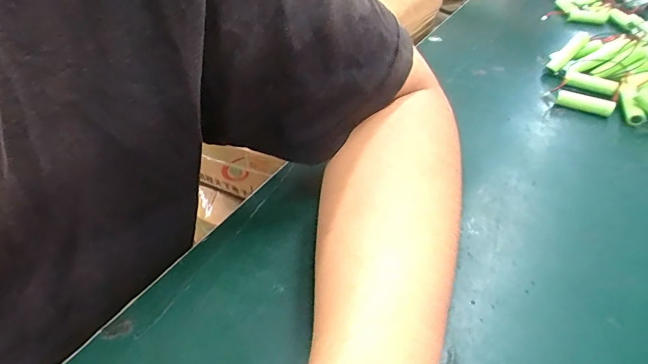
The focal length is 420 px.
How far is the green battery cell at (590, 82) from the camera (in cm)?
45.0
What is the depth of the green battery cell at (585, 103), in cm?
42.1
